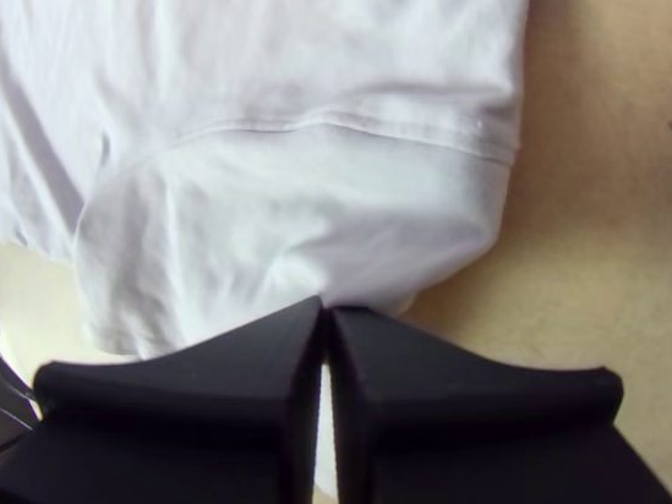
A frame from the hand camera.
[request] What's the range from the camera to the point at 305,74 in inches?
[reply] The point at 305,74 sits about 5 inches away.
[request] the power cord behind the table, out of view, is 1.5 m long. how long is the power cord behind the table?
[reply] 1.5 m
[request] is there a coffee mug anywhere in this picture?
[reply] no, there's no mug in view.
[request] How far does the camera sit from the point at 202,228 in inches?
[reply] The camera is 6 inches from the point at 202,228.
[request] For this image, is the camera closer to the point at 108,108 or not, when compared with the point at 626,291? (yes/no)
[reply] no
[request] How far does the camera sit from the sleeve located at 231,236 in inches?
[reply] About 6 inches.
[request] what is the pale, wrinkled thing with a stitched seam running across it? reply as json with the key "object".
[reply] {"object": "garment"}
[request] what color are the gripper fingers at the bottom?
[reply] black or very dark
